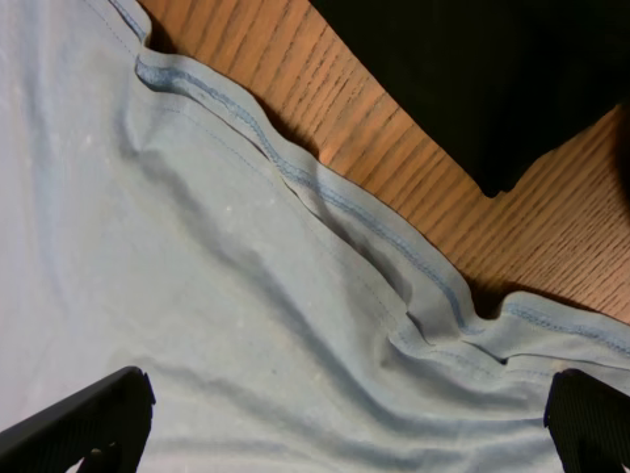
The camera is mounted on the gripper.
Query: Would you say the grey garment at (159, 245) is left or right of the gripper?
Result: left
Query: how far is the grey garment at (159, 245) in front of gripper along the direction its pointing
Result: 14.3 cm
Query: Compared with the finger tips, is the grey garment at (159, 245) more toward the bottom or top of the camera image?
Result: top
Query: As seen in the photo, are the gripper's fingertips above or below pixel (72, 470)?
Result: above
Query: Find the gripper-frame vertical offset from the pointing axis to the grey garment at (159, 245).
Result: down: 3.4 cm
